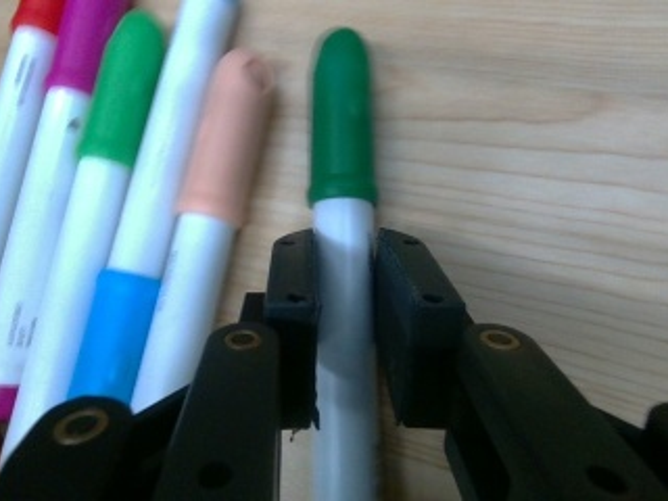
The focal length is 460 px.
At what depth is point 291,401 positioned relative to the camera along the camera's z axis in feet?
0.259

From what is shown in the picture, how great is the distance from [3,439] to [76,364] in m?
0.035

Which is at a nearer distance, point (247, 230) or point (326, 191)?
point (326, 191)

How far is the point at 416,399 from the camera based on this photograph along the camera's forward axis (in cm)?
7.7

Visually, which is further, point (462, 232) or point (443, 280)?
point (462, 232)

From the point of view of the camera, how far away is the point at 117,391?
105mm

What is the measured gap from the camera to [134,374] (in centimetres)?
10.7

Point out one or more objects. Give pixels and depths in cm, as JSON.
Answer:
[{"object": "glossy green-capped marker", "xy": [343, 209], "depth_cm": 9.4}]

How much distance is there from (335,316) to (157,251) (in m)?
0.051

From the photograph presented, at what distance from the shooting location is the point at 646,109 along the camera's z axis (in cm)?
11.5

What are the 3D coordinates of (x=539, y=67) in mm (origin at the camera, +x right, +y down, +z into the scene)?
(52, -47, 120)

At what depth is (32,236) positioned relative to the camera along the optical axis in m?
0.116

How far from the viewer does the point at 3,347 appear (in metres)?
0.111

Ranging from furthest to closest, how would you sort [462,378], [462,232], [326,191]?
[462,232], [326,191], [462,378]

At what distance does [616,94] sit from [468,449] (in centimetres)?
9.6

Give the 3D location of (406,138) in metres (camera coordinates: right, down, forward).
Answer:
(0.019, -0.029, 0.121)

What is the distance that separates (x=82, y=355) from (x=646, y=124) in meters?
0.148

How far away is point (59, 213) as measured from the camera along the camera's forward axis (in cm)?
11.8
